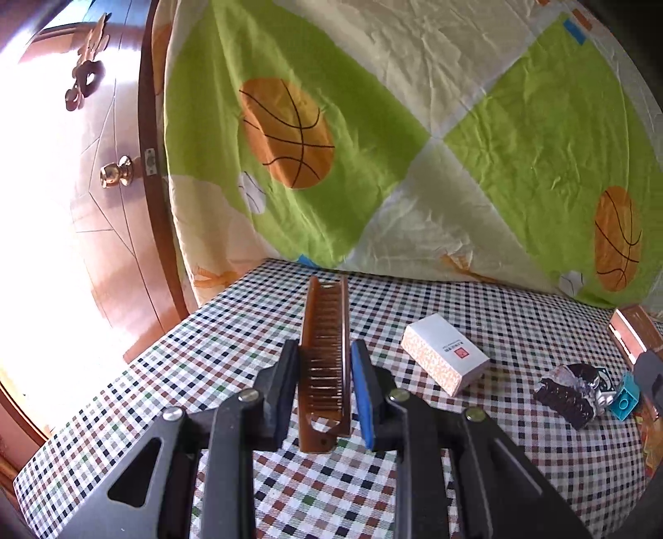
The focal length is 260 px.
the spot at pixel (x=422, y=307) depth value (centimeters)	29.4
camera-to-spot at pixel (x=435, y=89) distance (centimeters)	20.5
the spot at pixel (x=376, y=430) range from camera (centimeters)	6.9
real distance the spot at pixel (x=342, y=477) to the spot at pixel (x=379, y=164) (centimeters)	31.5
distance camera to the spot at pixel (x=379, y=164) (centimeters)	28.0
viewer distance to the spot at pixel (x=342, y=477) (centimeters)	12.8
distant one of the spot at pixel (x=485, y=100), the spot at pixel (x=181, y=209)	spot at pixel (x=181, y=209)
